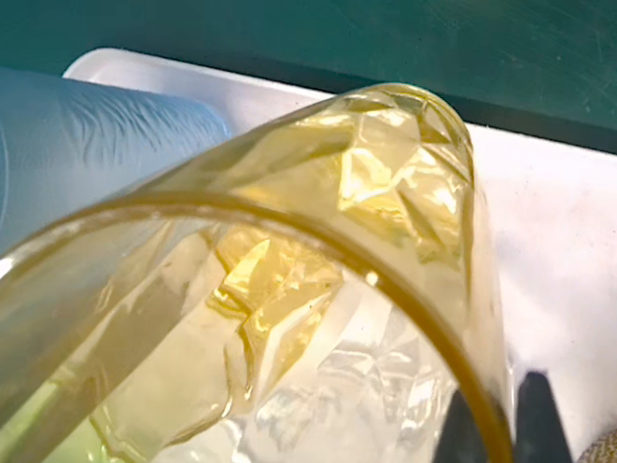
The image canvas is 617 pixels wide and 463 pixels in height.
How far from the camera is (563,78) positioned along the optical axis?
27.7 cm

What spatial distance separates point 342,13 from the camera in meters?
0.327

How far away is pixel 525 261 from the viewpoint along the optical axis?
11.58 inches

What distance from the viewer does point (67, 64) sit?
41.1 centimetres

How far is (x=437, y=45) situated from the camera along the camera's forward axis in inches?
12.00

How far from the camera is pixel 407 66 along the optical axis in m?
0.314

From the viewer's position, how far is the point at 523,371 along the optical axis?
302 millimetres

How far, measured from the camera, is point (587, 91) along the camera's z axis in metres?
0.273

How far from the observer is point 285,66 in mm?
346
